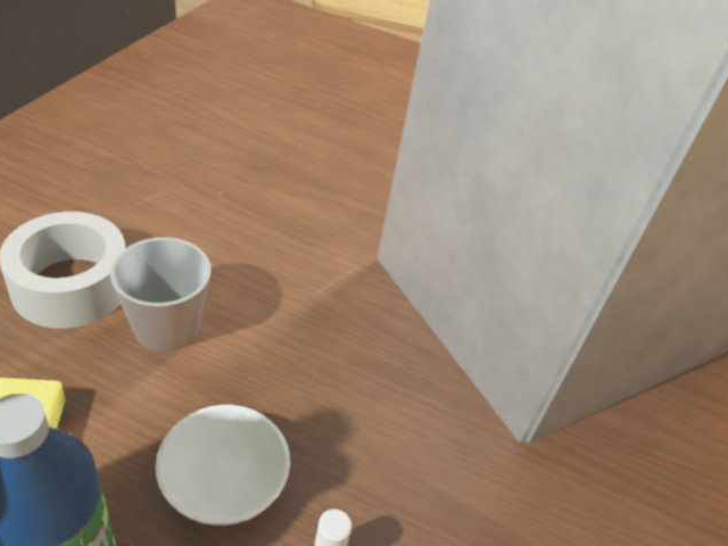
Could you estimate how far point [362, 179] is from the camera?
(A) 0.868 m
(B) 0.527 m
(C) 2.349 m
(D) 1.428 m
A
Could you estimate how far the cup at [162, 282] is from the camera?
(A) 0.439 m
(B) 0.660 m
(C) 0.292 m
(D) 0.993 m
B
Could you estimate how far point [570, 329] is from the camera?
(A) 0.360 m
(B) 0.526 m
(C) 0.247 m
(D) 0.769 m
B
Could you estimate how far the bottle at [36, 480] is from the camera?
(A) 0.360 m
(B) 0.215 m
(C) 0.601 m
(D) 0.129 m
A
